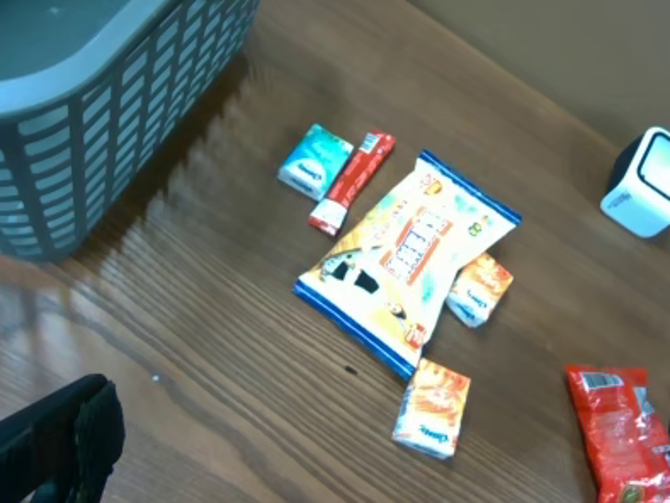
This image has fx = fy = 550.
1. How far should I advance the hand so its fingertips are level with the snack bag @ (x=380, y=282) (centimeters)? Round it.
38 centimeters
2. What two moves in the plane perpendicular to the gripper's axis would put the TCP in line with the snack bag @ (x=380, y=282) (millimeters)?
Left 16 millimeters, down 229 millimeters
